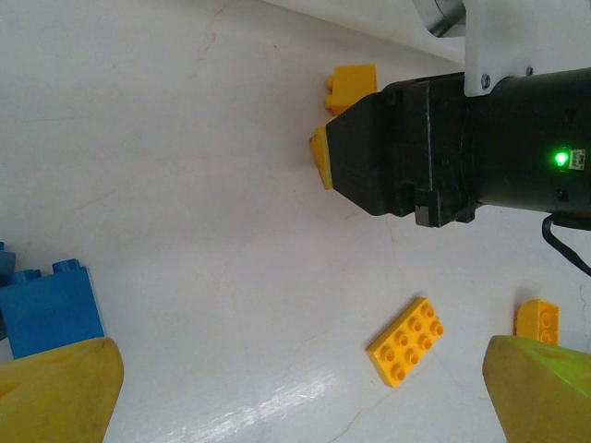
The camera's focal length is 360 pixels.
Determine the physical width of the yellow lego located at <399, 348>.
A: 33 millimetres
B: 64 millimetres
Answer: A
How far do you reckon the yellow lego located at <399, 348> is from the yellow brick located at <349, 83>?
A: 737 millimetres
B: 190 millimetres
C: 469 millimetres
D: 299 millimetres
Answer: B
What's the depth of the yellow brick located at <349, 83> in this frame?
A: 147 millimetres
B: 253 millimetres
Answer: B
